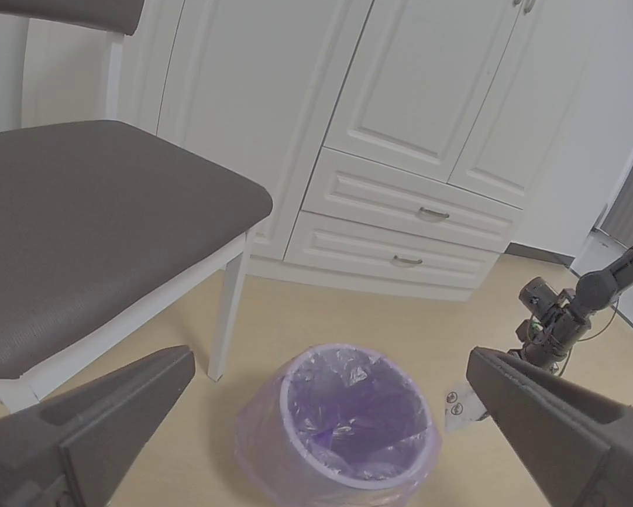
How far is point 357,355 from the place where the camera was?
0.497m

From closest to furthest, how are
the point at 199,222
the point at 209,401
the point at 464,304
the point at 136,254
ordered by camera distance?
1. the point at 136,254
2. the point at 199,222
3. the point at 209,401
4. the point at 464,304

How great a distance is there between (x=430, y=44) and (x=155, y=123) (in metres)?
0.699

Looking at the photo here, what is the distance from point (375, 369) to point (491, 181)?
0.718 meters

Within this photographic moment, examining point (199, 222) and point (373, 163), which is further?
point (373, 163)

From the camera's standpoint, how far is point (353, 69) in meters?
0.618

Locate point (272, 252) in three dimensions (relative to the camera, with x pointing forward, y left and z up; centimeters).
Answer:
(89.0, 12.8, 0.1)

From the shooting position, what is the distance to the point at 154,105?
0.600 meters

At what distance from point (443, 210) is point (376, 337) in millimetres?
435

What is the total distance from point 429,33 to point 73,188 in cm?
77.2

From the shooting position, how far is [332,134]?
70.6 cm

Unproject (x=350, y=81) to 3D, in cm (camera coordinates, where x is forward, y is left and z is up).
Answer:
(63.5, -7.9, 40.0)

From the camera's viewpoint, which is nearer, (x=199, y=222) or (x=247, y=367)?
(x=199, y=222)

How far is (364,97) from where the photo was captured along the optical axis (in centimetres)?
66.1

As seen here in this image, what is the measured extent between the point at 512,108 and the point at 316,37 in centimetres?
61.1

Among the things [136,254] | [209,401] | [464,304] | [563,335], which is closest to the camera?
[136,254]

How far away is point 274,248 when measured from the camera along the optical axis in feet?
2.897

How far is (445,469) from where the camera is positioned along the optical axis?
0.577 m

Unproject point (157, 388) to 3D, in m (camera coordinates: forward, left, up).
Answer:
(0.080, 0.046, -0.040)

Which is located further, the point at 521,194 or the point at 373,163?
the point at 521,194

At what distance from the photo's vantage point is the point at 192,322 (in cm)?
72.5

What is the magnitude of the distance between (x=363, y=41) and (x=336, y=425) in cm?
78.4

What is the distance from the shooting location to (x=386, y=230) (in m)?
0.903
